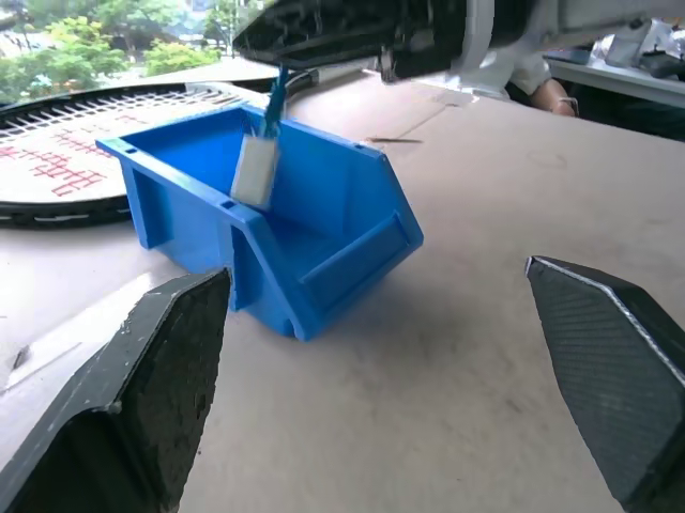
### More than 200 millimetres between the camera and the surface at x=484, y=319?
yes

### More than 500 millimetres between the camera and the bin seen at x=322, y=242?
no

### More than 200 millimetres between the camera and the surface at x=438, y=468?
no

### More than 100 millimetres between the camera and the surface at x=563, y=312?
no

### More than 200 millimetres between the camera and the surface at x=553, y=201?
yes

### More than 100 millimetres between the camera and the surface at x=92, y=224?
yes

